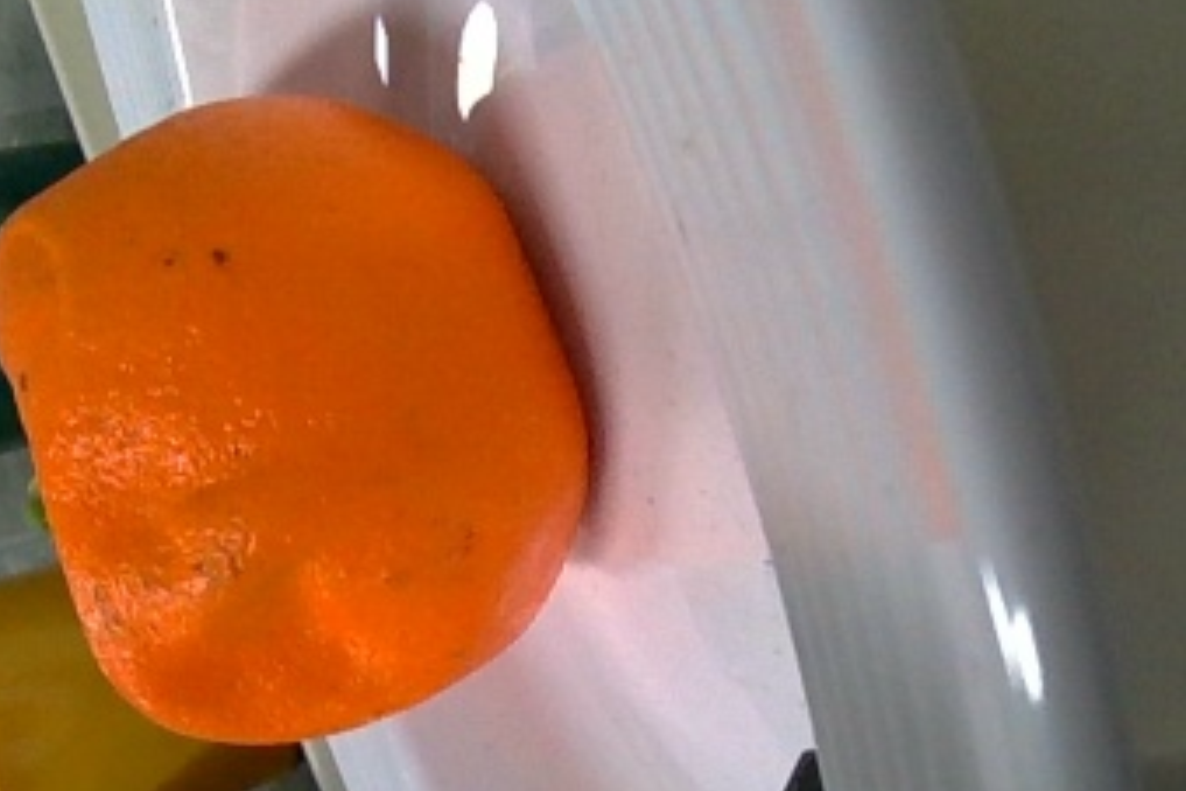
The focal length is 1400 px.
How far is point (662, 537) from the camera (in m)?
0.16
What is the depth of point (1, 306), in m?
0.14
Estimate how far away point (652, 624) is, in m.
0.17
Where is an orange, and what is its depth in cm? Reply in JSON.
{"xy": [281, 355], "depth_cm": 13.5}
